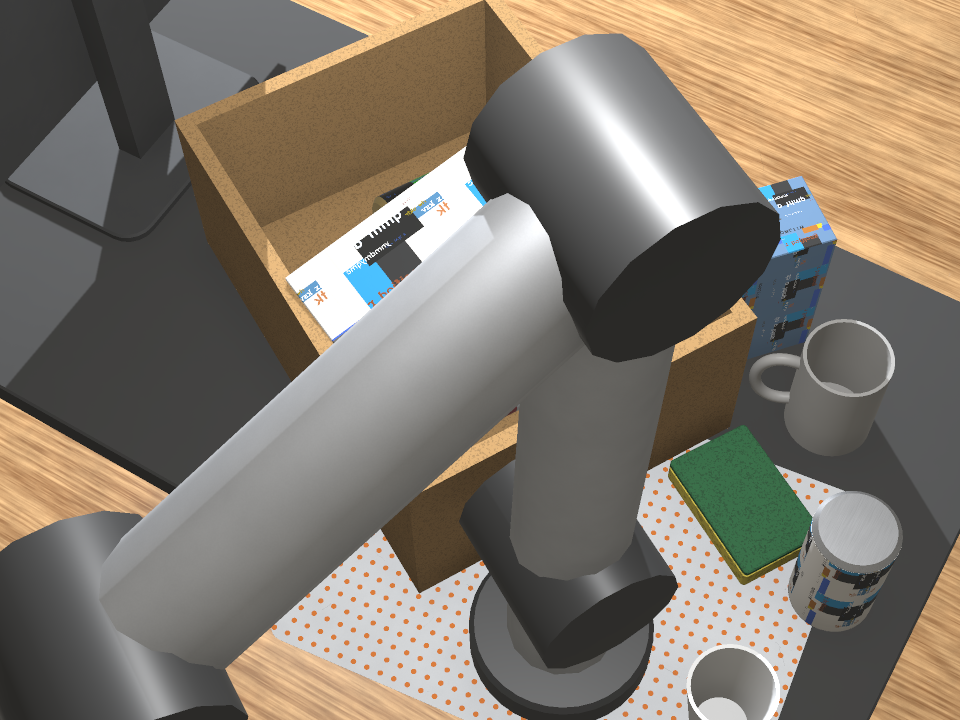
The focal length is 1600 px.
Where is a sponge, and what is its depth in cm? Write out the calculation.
Location: (742, 503)
Endpoints: (704, 444), (784, 562)
Span in pixels = √((784 − 704)² + (562 − 444)²) = 143 px
True span ≈ 11.7 cm
Depth = focal length × true span / span in pixels = 1600 × 11.7 / 143 = 130.9 cm
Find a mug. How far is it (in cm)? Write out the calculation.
Location: (840, 368)
Endpoints: (785, 422), (886, 339)
Span in pixels = √((886 − 785)² + (422 − 339)²) = 131 px
True span ≈ 11.2 cm
Depth = focal length × true span / span in pixels = 1600 × 11.2 / 131 = 136.8 cm
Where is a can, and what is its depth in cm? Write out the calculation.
Location: (844, 560)
Endpoints: (803, 545), (885, 578)
Span in pixels = √((885 − 803)² + (578 − 545)²) = 88 px
True span ≈ 6.3 cm
Depth = focal length × true span / span in pixels = 1600 × 6.3 / 88 = 114.5 cm
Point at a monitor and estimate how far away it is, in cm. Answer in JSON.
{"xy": [94, 145], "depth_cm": 150.4}
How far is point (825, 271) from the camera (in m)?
1.300
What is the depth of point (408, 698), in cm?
221.6
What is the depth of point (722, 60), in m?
2.815
